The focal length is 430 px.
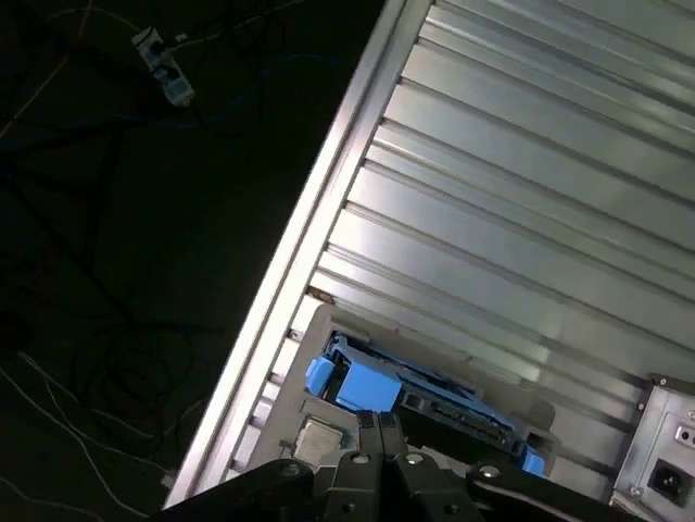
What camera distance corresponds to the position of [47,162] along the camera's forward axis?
1.161 metres

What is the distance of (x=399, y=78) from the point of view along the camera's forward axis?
37.1 centimetres

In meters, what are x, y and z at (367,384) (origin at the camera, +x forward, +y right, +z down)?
(0.203, 0.009, 0.056)

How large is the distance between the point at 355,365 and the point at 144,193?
3.779 feet

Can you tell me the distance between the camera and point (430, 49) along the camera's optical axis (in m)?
0.372

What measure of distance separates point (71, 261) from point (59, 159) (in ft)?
0.923

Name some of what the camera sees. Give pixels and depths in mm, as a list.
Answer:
- disk (436, 405): 208 mm
- pale grey holder (331, 325): 347 mm
- ribbed metal tabletop (521, 219): 366 mm

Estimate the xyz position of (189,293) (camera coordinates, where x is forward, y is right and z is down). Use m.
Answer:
(1.172, -0.432, 0.072)

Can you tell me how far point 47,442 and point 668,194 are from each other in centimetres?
146.4

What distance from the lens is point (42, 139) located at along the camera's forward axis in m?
0.909

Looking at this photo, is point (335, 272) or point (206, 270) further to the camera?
point (206, 270)

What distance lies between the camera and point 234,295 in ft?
3.851

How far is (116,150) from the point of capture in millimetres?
1177

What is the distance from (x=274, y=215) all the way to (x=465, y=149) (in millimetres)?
874

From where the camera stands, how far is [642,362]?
14.21 inches

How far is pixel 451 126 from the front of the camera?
370 millimetres

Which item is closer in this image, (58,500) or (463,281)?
(463,281)
